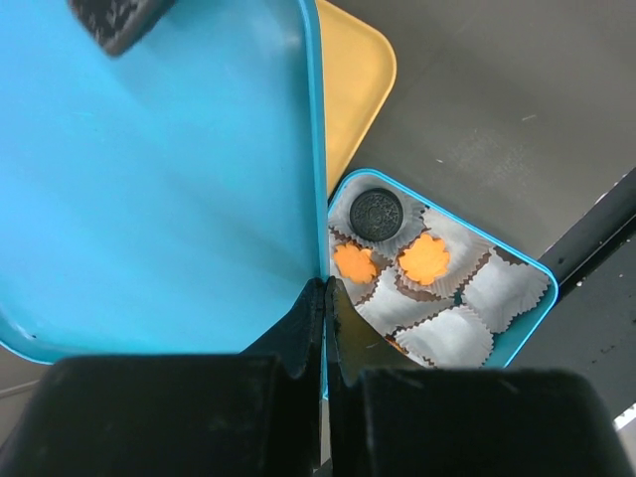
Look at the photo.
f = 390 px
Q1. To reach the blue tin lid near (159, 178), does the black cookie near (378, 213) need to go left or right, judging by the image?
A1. left

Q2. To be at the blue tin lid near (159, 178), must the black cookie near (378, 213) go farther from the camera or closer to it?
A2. closer

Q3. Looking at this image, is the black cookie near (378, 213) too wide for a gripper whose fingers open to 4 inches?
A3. no

